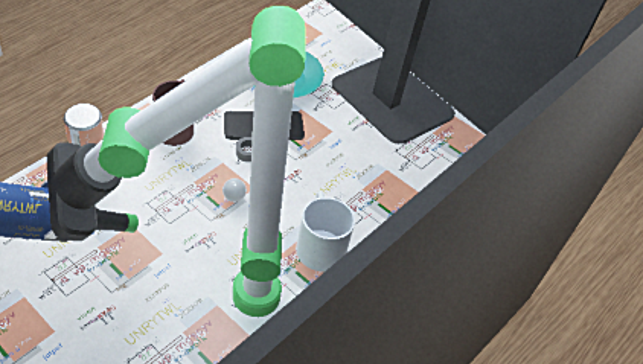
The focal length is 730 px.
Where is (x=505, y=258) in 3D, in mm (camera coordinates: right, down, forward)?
(288, 121, 1215)

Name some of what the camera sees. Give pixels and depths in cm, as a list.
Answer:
- bottle (3, 210): 93.7 cm
- mug (326, 224): 126.9 cm

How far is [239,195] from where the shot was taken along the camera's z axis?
1.277 m

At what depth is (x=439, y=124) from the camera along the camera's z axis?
1.492m

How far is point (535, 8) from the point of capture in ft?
3.810

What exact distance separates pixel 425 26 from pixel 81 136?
64.8 centimetres

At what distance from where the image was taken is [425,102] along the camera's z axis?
152.7 centimetres

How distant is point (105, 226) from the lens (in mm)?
1075

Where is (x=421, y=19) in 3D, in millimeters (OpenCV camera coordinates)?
(175, -293, 1347)

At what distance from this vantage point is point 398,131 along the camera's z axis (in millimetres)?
1461

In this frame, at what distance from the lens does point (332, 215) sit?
1.247m

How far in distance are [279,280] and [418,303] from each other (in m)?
0.332

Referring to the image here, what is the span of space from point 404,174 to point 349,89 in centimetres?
23.7

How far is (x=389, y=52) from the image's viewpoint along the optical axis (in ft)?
4.694
